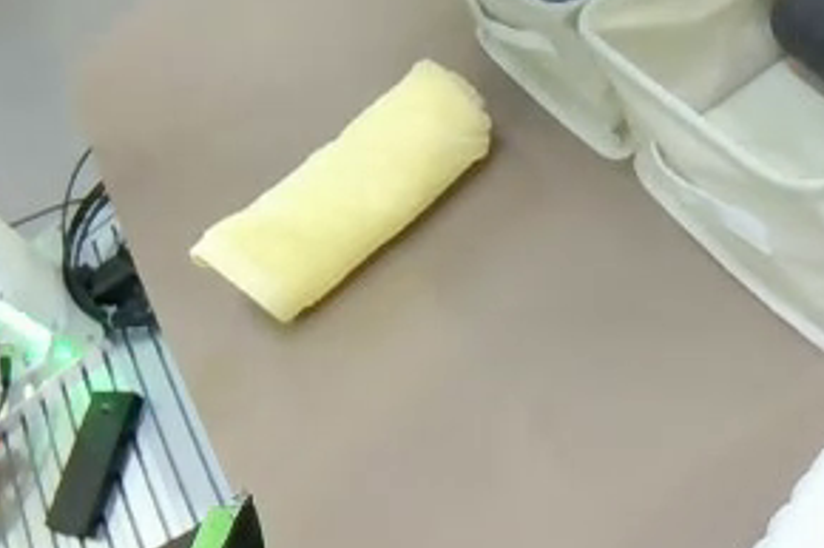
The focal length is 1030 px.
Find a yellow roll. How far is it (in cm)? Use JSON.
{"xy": [365, 185], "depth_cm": 71.1}
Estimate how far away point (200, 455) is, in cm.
89.1
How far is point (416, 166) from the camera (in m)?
0.718
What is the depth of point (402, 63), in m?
0.874
